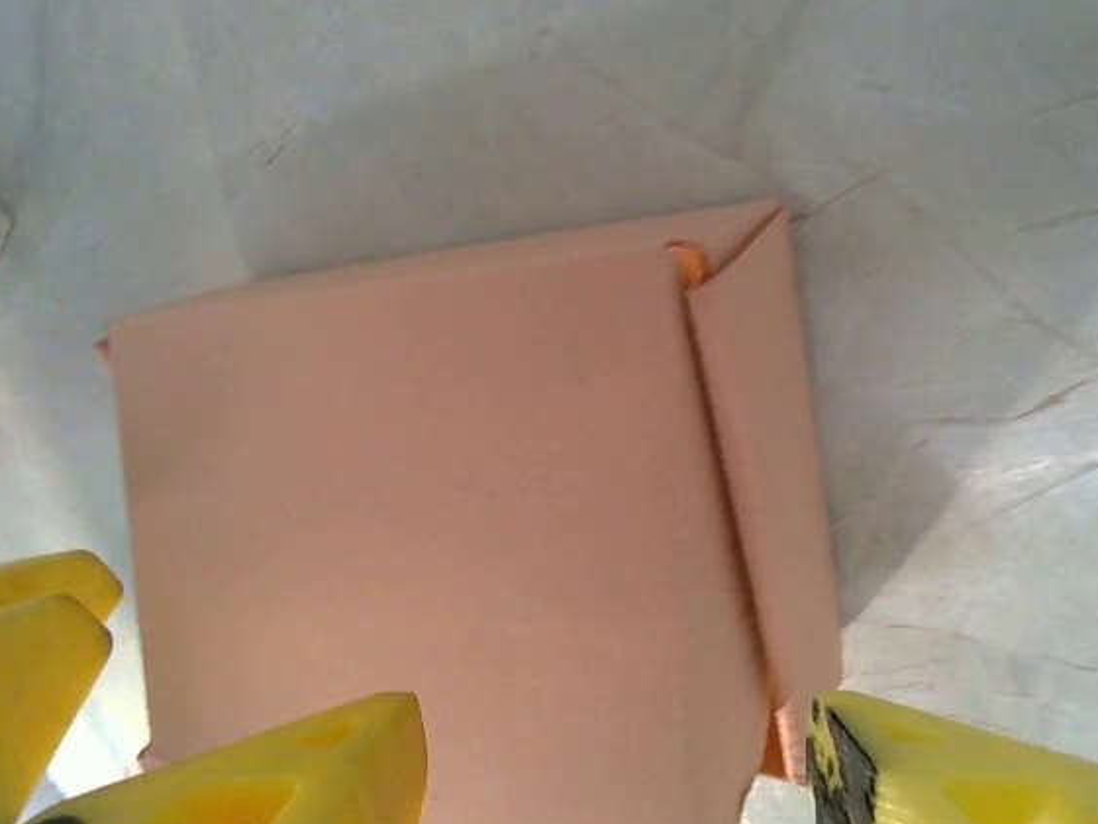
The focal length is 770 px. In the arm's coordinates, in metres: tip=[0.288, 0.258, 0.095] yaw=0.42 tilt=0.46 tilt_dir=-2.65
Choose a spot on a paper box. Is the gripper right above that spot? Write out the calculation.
Paper box: pixel (499, 479)
Going straight down, the gripper lands at: (686, 610)
Offset right in the image ≈ -0.034 m
Offset up in the image ≈ 0.011 m
Image right, in the arm's axes = (cos(yaw), sin(yaw)) = (cos(0.42), sin(0.42)) = (0.913, 0.408)
Image up, in the arm's axes = (-sin(yaw), cos(yaw)) = (-0.408, 0.913)
Move = offset right * image right + offset up * image up = -0.034 * (0.913, 0.408) + 0.011 * (-0.408, 0.913) = (-0.036, -0.004) m
Goal = tip + move = (0.288, 0.258) + (-0.036, -0.004) = (0.252, 0.254) m
Length of the move = sqrt((-0.036)^2 + (-0.004)^2) = 0.036 m
Lined up (within 0.02 m)? 0.036 >= 0.02, so no
